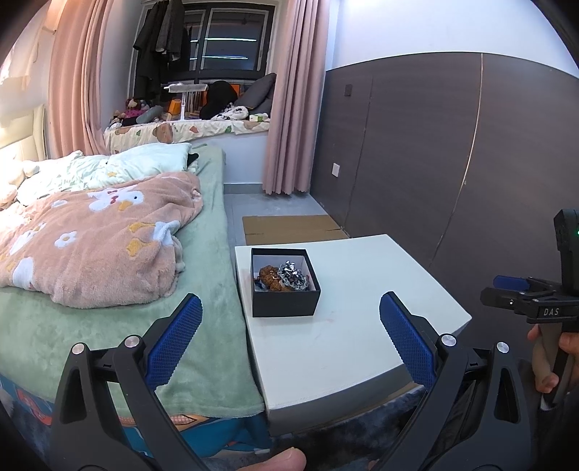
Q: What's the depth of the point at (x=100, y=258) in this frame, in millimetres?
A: The depth is 290 mm.
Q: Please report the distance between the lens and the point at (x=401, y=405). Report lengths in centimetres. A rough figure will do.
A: Its depth is about 52 cm.
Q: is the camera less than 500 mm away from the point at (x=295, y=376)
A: yes
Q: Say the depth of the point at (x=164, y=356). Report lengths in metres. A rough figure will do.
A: Looks like 0.06 m.
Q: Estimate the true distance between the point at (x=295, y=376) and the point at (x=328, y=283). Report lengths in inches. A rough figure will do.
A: approx 8 in
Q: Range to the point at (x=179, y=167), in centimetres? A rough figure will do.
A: It's roughly 83 cm from the lens.
